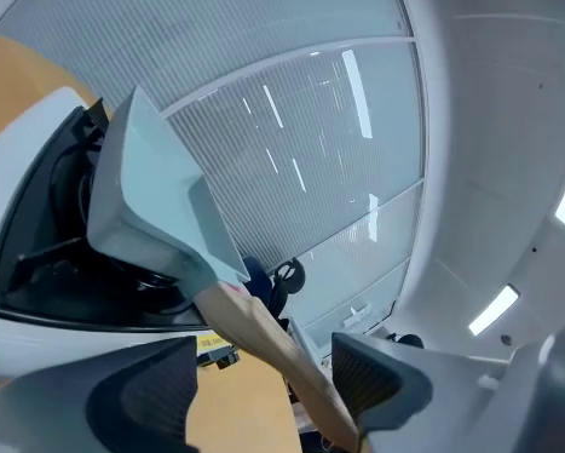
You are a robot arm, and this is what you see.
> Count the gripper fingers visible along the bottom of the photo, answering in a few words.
Two gripper fingers
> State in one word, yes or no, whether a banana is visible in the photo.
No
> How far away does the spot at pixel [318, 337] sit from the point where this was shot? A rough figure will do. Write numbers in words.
Two hundred nineteen centimetres.
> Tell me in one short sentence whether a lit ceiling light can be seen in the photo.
Yes, a bright ceiling light is visible on the right.
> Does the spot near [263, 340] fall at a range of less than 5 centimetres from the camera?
No.
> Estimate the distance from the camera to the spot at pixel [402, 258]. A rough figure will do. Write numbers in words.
One hundred ninety-five centimetres.
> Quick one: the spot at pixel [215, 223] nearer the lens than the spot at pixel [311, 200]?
Yes.
